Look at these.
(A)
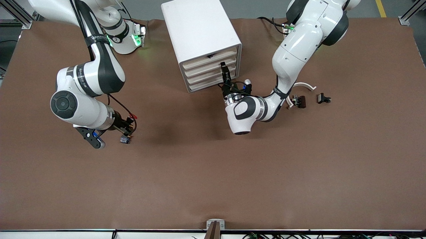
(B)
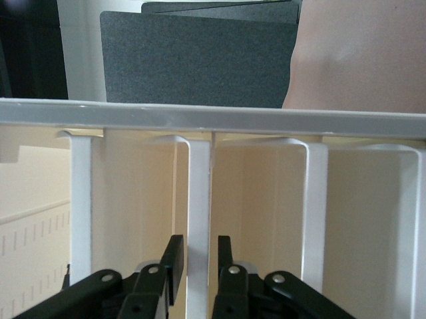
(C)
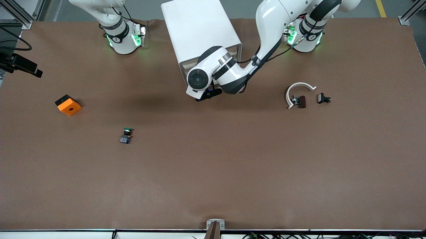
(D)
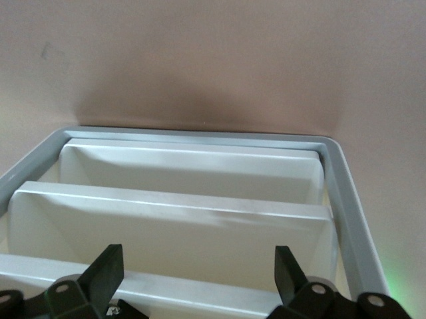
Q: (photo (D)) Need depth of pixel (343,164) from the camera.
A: Roughly 20.4 cm from the viewpoint.
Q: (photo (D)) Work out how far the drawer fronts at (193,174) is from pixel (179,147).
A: Close to 3.5 cm.
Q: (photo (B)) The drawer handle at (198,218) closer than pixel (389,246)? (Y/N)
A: Y
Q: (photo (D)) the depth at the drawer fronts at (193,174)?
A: 27.0 cm, roughly.
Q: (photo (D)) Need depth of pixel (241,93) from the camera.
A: It's 22.5 cm away.
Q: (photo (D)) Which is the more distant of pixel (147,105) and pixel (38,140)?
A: pixel (38,140)
